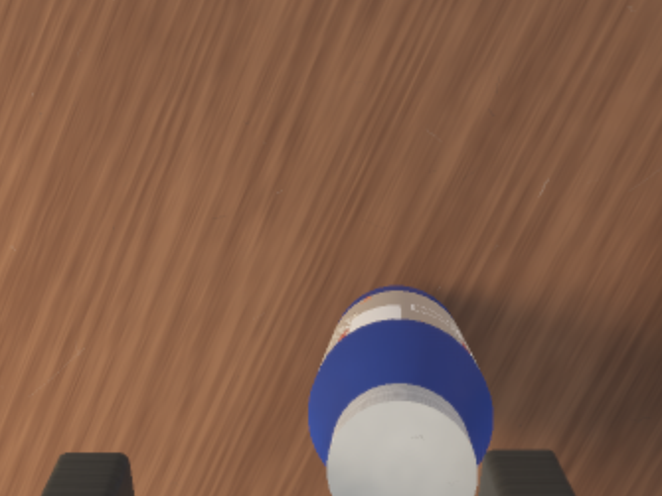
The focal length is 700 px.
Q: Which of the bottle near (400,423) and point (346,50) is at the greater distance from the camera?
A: point (346,50)
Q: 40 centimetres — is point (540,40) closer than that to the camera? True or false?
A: true
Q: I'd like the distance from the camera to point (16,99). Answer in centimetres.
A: 26
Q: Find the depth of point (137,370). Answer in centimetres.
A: 26
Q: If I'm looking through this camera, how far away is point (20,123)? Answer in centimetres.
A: 26
